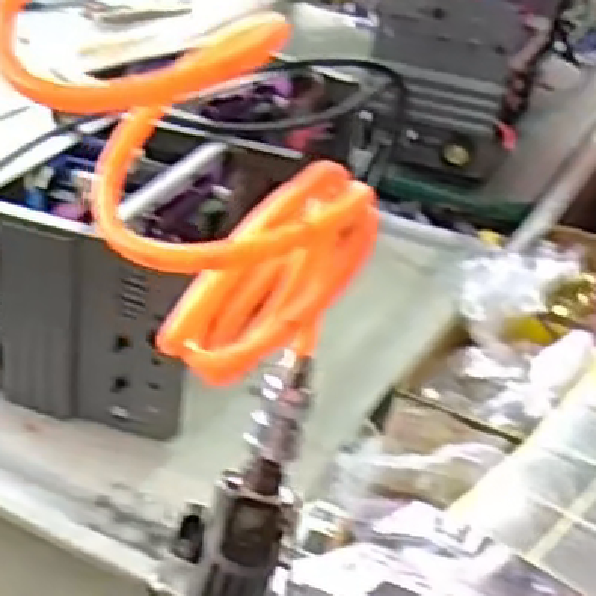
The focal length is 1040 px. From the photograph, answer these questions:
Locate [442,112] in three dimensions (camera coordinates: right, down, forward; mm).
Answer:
(152, -199, 1151)

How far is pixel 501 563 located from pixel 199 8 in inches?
51.67

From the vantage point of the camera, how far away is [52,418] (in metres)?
0.740

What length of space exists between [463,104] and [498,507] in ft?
2.226

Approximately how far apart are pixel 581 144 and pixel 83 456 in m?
0.825

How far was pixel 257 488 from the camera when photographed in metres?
0.468

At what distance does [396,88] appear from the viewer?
3.378 feet

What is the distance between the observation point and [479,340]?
80.0 cm

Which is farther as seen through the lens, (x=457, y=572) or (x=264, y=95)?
(x=264, y=95)

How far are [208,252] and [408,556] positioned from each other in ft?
0.905

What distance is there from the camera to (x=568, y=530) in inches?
21.09

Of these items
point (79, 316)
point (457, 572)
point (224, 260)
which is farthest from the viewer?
point (79, 316)

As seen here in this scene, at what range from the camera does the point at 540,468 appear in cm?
59.2

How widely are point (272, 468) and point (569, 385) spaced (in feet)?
0.943

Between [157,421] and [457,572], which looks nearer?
[457,572]

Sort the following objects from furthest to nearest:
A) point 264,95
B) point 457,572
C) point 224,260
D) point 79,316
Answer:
point 264,95, point 79,316, point 457,572, point 224,260

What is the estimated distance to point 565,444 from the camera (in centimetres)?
62.3

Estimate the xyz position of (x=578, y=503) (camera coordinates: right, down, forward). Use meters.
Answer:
(0.143, 0.107, 0.566)

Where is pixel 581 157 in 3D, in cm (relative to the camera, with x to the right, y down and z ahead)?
(33.0, -16.6, 129.5)

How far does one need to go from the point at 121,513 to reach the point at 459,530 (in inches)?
9.14

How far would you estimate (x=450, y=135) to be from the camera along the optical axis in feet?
3.820

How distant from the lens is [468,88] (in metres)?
1.137
